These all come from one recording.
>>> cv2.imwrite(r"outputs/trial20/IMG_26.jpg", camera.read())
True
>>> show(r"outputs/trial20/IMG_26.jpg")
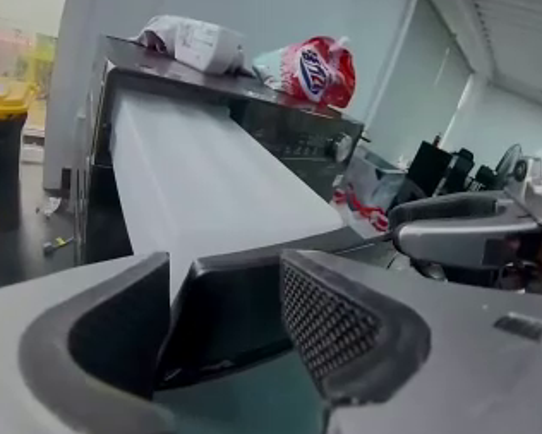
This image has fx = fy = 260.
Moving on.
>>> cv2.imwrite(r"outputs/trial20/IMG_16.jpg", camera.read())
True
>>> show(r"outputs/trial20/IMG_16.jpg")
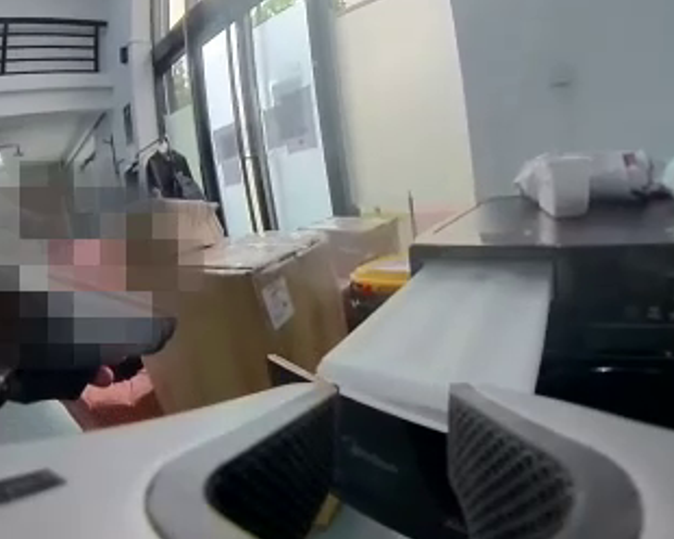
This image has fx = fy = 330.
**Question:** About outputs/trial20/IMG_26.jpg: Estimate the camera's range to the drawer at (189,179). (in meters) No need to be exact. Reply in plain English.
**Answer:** About 0.2 m.

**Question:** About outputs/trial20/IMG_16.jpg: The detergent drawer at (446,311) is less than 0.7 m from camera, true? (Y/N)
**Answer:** Y

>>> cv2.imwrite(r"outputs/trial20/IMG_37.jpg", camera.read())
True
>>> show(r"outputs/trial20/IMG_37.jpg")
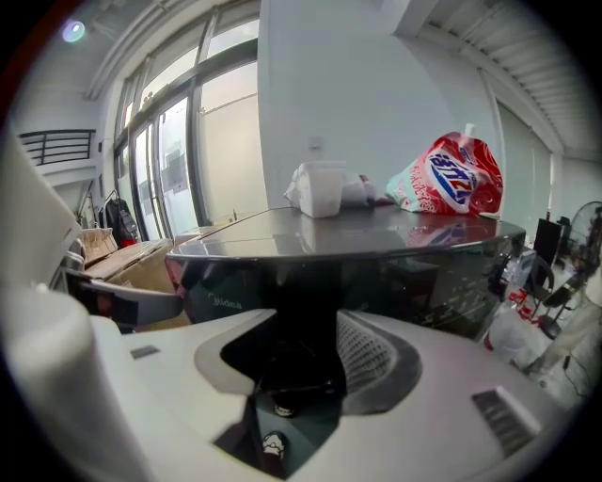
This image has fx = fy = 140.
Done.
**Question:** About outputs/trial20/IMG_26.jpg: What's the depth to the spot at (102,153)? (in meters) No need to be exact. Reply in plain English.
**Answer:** Close to 0.3 m.

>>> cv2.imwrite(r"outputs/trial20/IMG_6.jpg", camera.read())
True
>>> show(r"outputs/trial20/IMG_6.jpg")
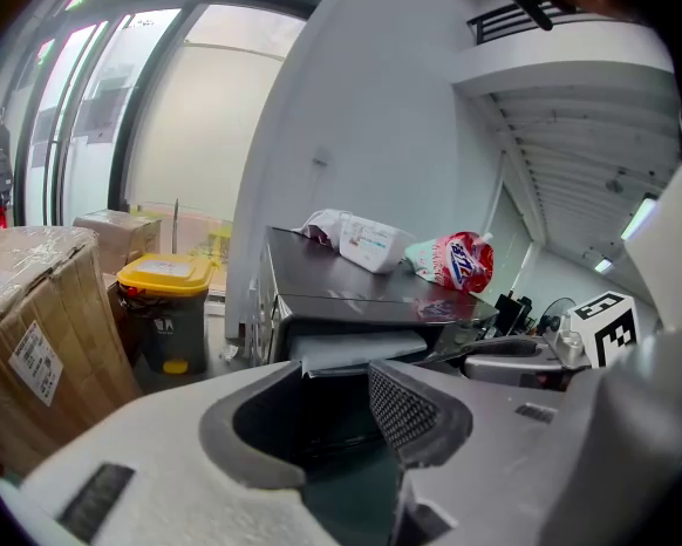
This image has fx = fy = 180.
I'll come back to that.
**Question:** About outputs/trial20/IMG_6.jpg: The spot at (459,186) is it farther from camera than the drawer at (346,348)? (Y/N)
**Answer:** Y

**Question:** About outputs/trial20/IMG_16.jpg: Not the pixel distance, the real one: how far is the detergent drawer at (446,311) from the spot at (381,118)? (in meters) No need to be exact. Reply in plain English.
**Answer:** Best guess: 1.6 m.

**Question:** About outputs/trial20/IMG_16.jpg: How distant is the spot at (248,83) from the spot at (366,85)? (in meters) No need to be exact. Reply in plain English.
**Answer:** About 1.1 m.

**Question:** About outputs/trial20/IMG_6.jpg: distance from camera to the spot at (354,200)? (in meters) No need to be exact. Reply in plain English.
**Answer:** Depth: 1.0 m.

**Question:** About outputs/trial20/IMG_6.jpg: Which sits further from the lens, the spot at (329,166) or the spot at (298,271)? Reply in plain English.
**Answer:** The spot at (329,166) lies farther out.

